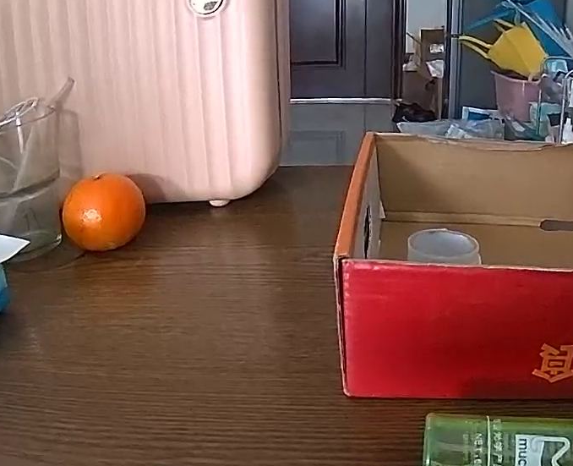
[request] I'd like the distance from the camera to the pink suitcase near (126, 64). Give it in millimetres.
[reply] 485mm
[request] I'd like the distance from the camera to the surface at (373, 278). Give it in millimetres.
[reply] 256mm
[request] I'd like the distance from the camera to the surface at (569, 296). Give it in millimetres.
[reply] 243mm
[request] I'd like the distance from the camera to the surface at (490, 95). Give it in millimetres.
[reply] 2879mm
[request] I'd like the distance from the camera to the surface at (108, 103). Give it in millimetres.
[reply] 498mm
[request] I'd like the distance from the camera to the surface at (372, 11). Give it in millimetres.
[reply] 4508mm
